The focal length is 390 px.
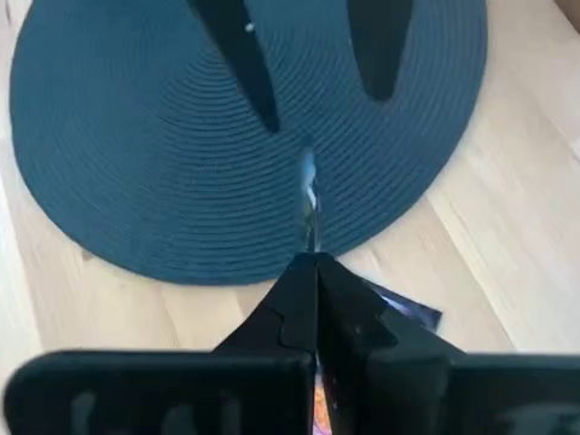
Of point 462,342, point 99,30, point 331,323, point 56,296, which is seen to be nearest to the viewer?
point 331,323

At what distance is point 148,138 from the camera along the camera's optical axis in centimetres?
28.9

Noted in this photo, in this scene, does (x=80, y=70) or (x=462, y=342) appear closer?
(x=462, y=342)

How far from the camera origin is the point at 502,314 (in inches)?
8.97

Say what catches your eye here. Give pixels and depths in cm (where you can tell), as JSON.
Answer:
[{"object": "packet", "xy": [308, 199]}, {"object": "mat", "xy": [132, 145], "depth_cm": 28.9}]

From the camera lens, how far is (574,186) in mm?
241

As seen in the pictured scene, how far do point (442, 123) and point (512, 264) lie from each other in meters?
0.098

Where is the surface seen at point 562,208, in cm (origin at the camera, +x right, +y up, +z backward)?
(16.3, 0.5, -23.8)

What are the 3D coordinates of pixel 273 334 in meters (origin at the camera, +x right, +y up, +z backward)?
(-0.003, -0.019, -0.062)

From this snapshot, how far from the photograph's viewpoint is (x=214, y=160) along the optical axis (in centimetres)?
27.6

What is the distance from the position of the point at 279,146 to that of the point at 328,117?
0.039 metres

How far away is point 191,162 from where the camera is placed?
279 millimetres

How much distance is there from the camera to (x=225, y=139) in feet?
0.917

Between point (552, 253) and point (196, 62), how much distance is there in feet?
0.906

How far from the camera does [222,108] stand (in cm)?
28.6

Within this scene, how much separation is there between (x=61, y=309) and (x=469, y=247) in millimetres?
274

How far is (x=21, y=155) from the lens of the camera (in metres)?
0.301

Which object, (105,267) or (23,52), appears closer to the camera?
(105,267)
